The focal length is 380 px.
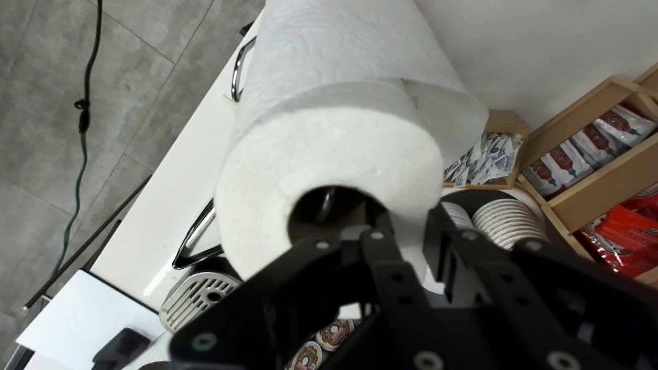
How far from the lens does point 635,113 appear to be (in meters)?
0.469

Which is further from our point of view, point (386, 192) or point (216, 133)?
point (216, 133)

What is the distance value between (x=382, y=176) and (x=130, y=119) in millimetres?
1529

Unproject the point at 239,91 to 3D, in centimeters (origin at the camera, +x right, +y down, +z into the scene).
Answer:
(-12.6, -13.1, 51.5)

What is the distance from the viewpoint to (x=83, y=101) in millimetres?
1390

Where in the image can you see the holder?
[327, 203]

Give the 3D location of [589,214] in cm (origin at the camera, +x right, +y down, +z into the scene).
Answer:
(26.2, 2.8, 38.4)

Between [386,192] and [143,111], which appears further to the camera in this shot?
[143,111]

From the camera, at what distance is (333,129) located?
5.31 inches

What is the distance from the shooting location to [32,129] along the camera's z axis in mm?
1459

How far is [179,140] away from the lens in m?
0.561

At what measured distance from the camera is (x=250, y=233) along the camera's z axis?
15.6 cm

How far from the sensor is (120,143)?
148.6 centimetres

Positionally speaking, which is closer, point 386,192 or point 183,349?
point 183,349

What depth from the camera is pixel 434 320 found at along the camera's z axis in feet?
0.263

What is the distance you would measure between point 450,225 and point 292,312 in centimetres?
6.9

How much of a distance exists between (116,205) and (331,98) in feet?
5.836

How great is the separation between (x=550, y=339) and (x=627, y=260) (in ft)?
1.349
